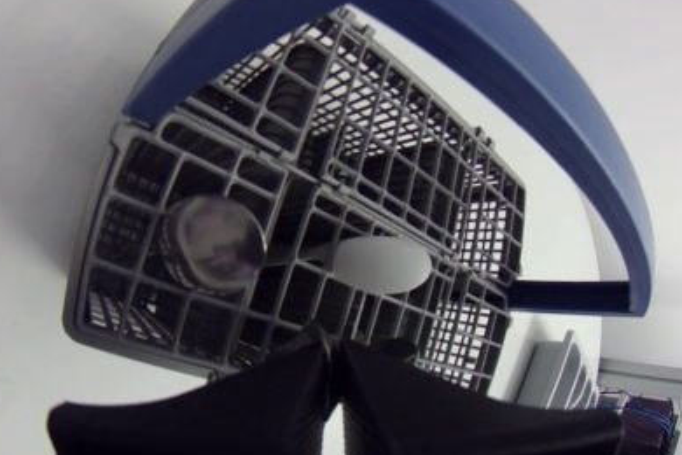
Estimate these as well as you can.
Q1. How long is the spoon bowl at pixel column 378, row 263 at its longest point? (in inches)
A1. 1.4

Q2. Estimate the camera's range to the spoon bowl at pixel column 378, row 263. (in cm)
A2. 13.0

